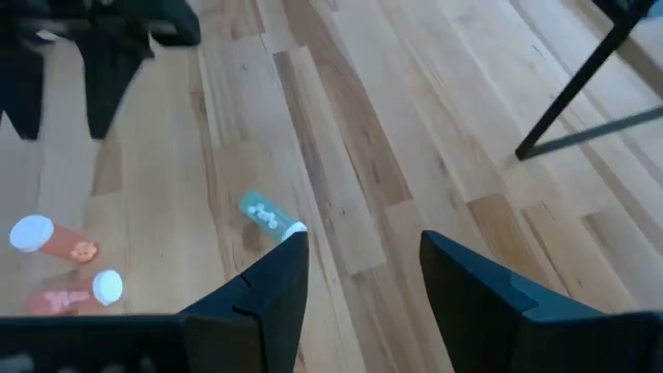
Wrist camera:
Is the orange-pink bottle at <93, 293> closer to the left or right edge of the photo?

left

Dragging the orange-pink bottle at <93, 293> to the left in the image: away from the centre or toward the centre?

away from the centre

